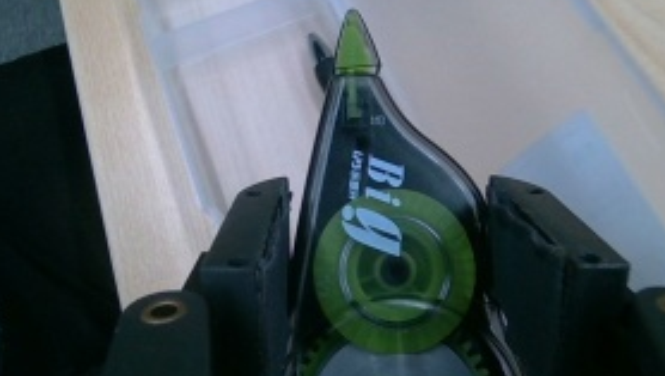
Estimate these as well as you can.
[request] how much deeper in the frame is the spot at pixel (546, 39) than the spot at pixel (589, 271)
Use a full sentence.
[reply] The offset in depth of the spot at pixel (546, 39) relative to the spot at pixel (589, 271) is 150 millimetres.
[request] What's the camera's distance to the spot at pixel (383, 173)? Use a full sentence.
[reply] The z-distance from the camera to the spot at pixel (383, 173) is 91 millimetres.
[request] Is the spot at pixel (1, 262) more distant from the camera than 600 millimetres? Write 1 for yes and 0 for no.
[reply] 0
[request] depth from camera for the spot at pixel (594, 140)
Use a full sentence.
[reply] By my estimate, the spot at pixel (594, 140) is 196 millimetres from the camera.
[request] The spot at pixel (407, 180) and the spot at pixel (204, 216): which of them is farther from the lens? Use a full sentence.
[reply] Seen from the camera, of the spot at pixel (407, 180) and the spot at pixel (204, 216) the further one is the spot at pixel (204, 216).
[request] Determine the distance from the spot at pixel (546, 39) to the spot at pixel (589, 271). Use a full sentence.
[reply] The actual distance between the spot at pixel (546, 39) and the spot at pixel (589, 271) is close to 176 millimetres.
